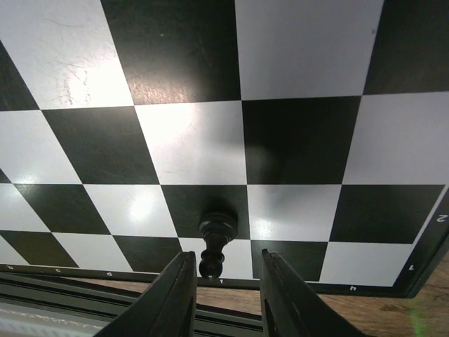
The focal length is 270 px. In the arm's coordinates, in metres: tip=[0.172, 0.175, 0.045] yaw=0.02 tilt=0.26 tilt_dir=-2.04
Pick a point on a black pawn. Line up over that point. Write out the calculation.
Black pawn: at (216, 235)
Going straight down, the gripper lands at: (228, 258)
Error right in the picture ≈ -0.005 m
Error up in the picture ≈ 0.003 m
Picture right, in the arm's axes = (cos(yaw), sin(yaw)) = (cos(0.02), sin(0.02)) = (1.000, 0.020)
Picture up, in the arm's axes = (-sin(yaw), cos(yaw)) = (-0.020, 1.000)
Move = error right · picture right + error up · picture up = -0.005 · (1.000, 0.020) + 0.003 · (-0.020, 1.000) = (-0.005, 0.003) m
Target = tip + move = (0.172, 0.175) + (-0.005, 0.003) = (0.167, 0.178) m
Length of the move = √((-0.005)² + 0.003²) = 0.006 m
Lined up to begin with (within 0.02 m)? 0.006 < 0.02, so yes
